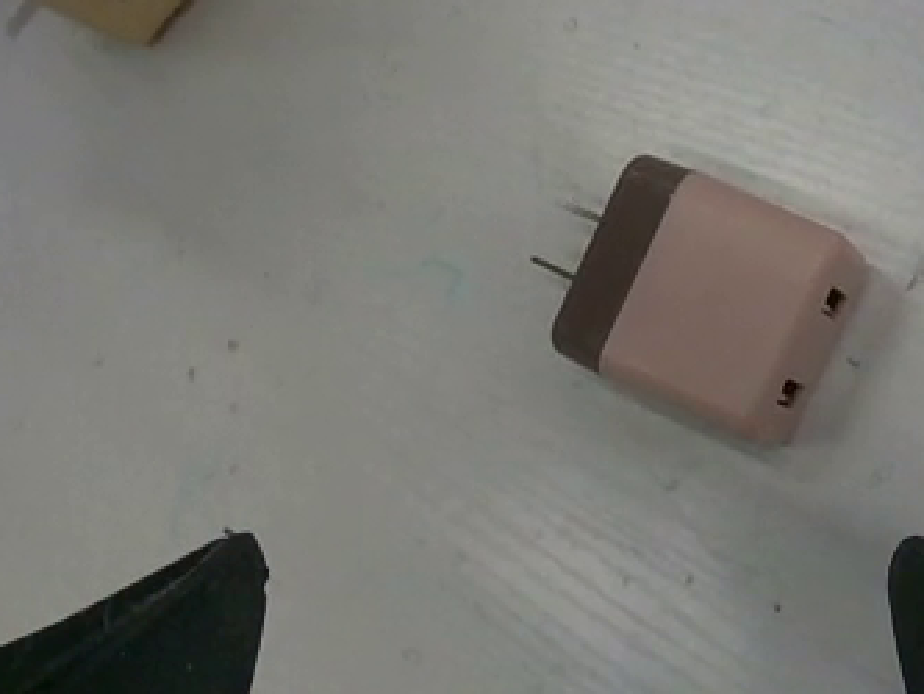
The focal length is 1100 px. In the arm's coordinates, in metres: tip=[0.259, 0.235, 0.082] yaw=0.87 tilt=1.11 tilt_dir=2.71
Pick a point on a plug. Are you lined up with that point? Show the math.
Plug: at (708, 303)
Going straight down, the gripper lands at: (748, 578)
Offset right in the picture: about 0.004 m
Offset up in the picture: about 0.047 m
Picture right, in the arm's axes = (cos(yaw), sin(yaw)) = (cos(0.87), sin(0.87)) = (0.645, 0.764)
Picture up, in the arm's axes = (-sin(yaw), cos(yaw)) = (-0.764, 0.645)
Move = offset right * picture right + offset up * picture up = 0.004 * (0.645, 0.764) + 0.047 * (-0.764, 0.645) = (-0.033, 0.033) m
Goal = tip + move = (0.259, 0.235) + (-0.033, 0.033) = (0.226, 0.268) m
Length of the move = sqrt((-0.033)^2 + 0.033^2) = 0.047 m
Lined up (within 0.02 m)? 0.047 >= 0.02, so no
